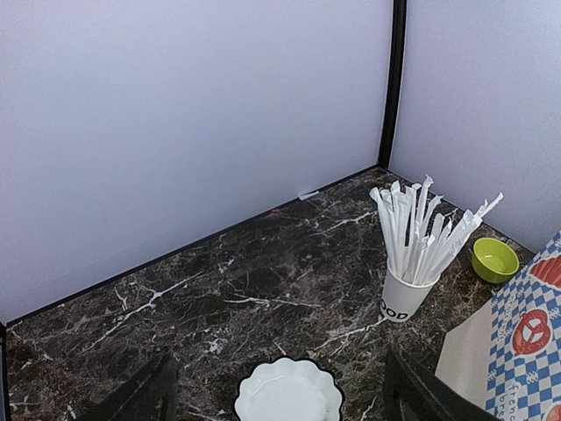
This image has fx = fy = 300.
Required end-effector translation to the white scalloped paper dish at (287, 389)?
Right 0.6 inches, then down 11.3 inches, then forward 6.8 inches
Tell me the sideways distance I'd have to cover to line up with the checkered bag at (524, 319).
Right 11.0 inches
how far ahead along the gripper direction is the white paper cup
Approximately 10.4 inches
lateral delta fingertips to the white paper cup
Right 7.5 inches
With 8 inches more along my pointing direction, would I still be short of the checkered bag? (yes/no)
No
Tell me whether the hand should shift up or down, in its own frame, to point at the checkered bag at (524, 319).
Down
